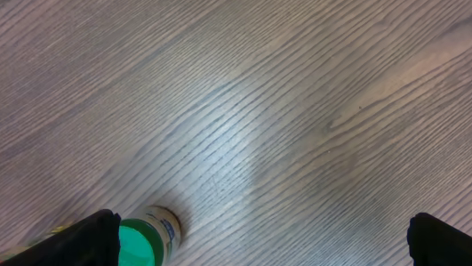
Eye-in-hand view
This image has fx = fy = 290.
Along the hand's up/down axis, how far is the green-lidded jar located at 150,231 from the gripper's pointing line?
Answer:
Roughly 14.0 centimetres down.
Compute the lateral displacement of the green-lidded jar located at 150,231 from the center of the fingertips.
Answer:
It comes to 11.6 centimetres left.
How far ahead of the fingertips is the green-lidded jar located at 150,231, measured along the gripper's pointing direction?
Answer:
Something like 13.3 centimetres.
